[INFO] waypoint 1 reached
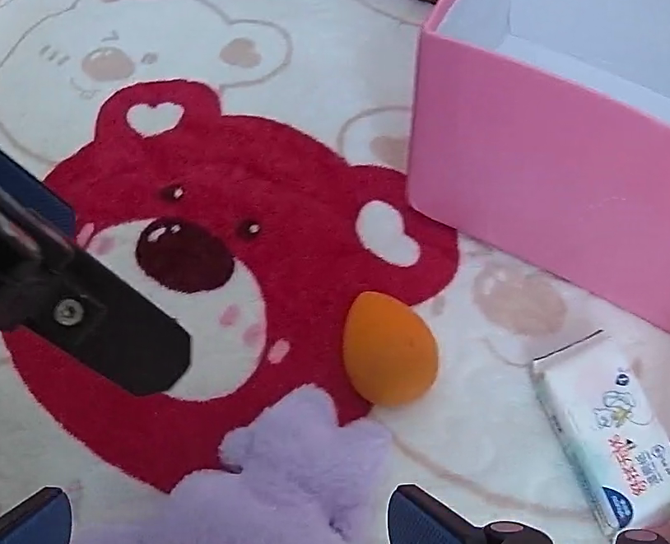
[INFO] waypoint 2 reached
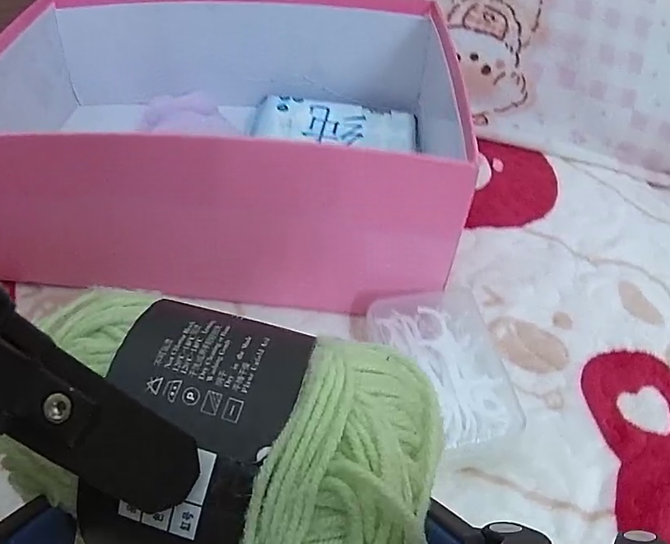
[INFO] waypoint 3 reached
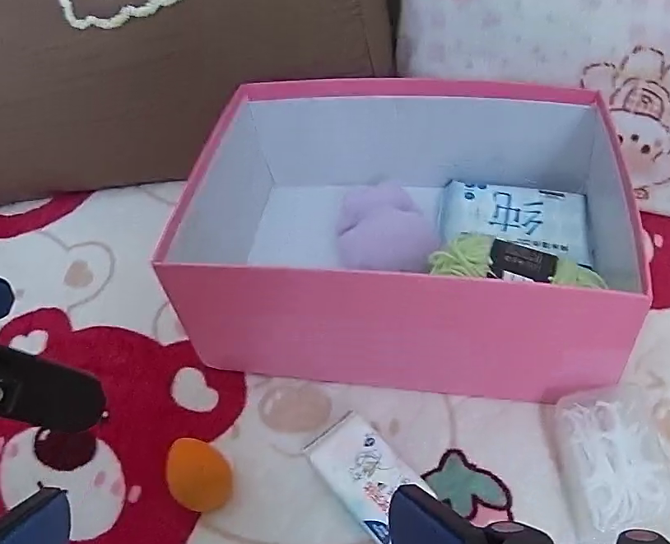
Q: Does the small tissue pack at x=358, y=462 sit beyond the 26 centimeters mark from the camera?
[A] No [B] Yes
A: B
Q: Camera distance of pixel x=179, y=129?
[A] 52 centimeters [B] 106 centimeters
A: A
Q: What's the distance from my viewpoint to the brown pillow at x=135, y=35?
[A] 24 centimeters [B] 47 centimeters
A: B
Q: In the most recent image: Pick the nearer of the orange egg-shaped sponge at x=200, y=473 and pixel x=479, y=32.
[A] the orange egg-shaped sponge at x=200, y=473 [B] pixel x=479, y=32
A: A
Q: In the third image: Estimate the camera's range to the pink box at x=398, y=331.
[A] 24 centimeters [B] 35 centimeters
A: B
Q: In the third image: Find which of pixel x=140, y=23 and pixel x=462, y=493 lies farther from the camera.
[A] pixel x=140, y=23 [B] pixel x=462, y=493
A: A
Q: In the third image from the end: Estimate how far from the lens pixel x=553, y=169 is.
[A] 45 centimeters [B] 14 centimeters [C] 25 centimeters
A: C
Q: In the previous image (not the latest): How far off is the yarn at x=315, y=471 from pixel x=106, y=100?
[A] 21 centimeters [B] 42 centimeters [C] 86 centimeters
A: B
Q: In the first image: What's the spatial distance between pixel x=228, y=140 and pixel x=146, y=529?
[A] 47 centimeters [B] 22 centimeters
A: B
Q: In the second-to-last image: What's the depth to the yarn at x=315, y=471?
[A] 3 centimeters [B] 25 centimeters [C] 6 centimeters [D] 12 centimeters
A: D
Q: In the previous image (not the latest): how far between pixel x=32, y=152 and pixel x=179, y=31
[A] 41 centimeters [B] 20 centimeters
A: B
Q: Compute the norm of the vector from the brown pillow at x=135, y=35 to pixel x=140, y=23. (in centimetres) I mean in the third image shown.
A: 1 centimeter
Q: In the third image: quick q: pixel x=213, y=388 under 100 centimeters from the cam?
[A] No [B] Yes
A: B
